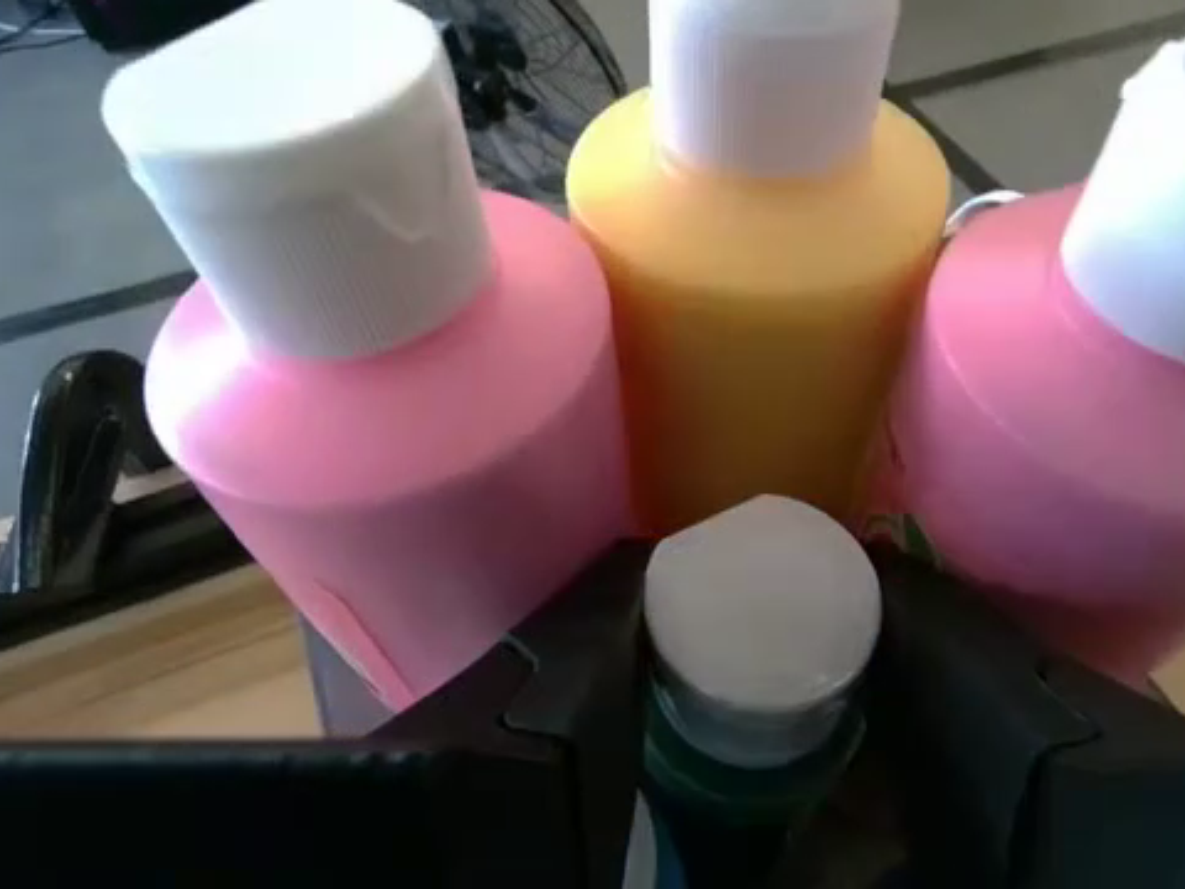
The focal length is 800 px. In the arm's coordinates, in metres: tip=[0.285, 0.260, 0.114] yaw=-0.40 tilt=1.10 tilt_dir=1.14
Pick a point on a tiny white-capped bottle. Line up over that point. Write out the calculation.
Tiny white-capped bottle: pixel (761, 606)
Where the gripper would land: (748, 590)
Gap right in the picture ≈ -0.001 m
Gap up in the picture ≈ -0.015 m
Picture right, in the arm's axes = (cos(yaw), sin(yaw)) = (cos(-0.40), sin(-0.40)) = (0.921, -0.389)
Picture up, in the arm's axes = (-sin(yaw), cos(yaw)) = (0.389, 0.921)
Move = gap right · picture right + gap up · picture up = -0.001 · (0.921, -0.389) + (-0.015) · (0.389, 0.921) = (-0.007, -0.013) m
Target = tip + move = (0.285, 0.260) + (-0.007, -0.013) = (0.278, 0.247) m
Distance to move = √((-0.007)² + (-0.013)²) = 0.015 m
Lined up before moving (within 0.02 m)? 0.015 < 0.02, so yes
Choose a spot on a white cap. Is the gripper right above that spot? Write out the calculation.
White cap: pixel (731, 742)
Where the gripper would land: (748, 590)
Gap right in the picture ≈ -0.004 m
Gap up in the picture ≈ -0.023 m
Picture right, in the arm's axes = (cos(yaw), sin(yaw)) = (cos(-0.40), sin(-0.40)) = (0.921, -0.389)
Picture up, in the arm's axes = (-sin(yaw), cos(yaw)) = (0.389, 0.921)
Move = gap right · picture right + gap up · picture up = -0.004 · (0.921, -0.389) + (-0.023) · (0.389, 0.921) = (-0.013, -0.020) m
Target = tip + move = (0.285, 0.260) + (-0.013, -0.020) = (0.272, 0.240) m
Distance to move = √((-0.013)² + (-0.020)²) = 0.024 m
Lined up (within 0.02 m)? 0.024 ≥ 0.02, so no
